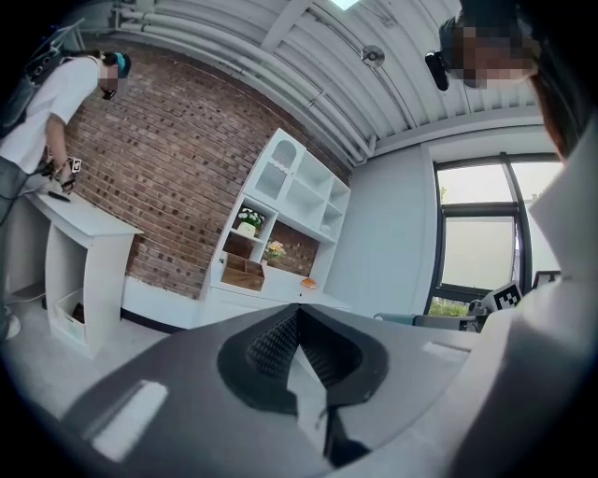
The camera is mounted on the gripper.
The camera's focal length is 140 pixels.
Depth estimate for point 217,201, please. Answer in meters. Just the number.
1.06
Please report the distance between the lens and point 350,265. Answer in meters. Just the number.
1.55
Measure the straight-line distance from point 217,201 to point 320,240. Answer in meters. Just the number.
1.07
